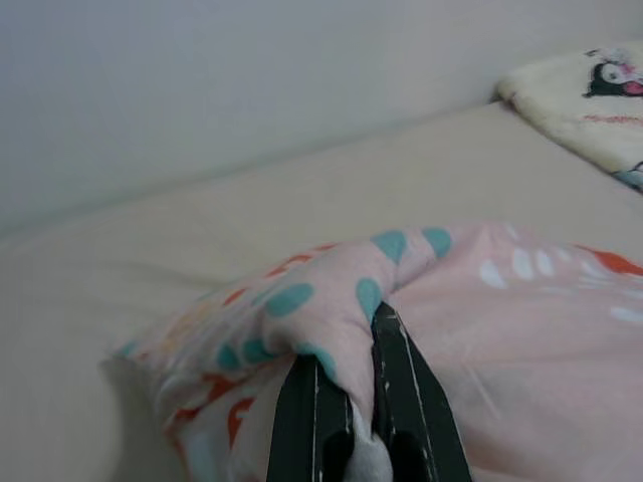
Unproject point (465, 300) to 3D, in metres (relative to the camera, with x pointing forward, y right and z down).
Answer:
(0.132, 0.044, 0.020)

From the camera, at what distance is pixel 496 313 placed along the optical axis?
0.130 meters

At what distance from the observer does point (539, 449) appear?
8.8 centimetres

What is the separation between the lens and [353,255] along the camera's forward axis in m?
0.107

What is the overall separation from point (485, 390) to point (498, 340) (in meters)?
0.022

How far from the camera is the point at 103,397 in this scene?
461mm

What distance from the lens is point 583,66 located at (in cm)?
102.8

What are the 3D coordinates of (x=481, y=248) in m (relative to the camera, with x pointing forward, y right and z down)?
(0.156, 0.059, 0.004)

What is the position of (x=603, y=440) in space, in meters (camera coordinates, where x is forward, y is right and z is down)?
(0.089, 0.060, 0.044)

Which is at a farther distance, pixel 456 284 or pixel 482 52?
pixel 482 52

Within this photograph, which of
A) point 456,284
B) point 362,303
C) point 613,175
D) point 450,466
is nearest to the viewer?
point 450,466

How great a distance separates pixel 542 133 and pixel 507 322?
0.934 m

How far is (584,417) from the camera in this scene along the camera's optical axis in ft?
0.305

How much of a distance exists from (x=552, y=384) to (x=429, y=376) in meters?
0.043

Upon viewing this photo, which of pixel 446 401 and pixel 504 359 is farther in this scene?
pixel 504 359

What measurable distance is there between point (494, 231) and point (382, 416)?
0.395ft

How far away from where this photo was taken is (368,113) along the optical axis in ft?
3.012

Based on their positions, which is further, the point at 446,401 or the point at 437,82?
the point at 437,82

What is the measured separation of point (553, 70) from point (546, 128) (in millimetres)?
213

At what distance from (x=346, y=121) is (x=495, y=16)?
0.415 m

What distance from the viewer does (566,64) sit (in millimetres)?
1030

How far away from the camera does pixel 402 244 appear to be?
12.6 centimetres

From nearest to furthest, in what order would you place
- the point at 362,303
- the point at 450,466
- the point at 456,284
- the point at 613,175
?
the point at 450,466, the point at 362,303, the point at 456,284, the point at 613,175
